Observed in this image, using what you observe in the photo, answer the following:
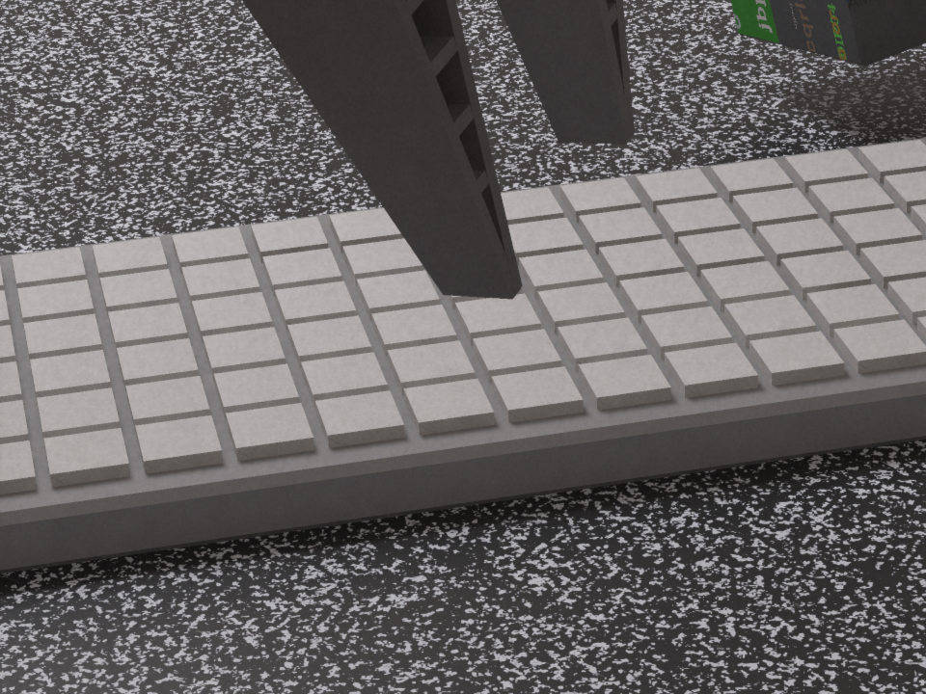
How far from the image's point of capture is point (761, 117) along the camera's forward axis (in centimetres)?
78.8

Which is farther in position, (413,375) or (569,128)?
(413,375)

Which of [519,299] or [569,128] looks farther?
[519,299]

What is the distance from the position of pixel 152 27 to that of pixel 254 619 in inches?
13.55

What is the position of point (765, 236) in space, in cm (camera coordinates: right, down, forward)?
(7.0, -2.6, 67.7)

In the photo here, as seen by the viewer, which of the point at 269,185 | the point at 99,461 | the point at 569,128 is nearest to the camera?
the point at 569,128

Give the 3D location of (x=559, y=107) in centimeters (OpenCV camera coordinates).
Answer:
(1.7, -4.2, 51.1)

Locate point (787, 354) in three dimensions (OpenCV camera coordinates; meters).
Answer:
(0.069, 0.002, 0.623)

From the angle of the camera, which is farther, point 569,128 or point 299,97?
point 299,97

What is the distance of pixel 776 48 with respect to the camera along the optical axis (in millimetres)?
834

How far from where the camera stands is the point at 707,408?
1.998 ft

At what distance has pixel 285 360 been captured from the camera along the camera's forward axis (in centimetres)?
63.8

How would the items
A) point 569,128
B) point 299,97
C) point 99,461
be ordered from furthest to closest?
point 299,97
point 99,461
point 569,128

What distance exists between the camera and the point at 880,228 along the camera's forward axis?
67.8cm

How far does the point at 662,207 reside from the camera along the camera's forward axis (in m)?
0.695

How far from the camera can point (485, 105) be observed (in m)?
0.805

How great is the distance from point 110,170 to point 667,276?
18.4 centimetres

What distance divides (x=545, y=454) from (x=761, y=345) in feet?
0.191

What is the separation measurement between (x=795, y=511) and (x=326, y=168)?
218 millimetres

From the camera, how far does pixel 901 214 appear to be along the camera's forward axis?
0.685 meters

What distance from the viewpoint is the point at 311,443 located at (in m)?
0.600

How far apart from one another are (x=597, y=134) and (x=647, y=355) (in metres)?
0.122
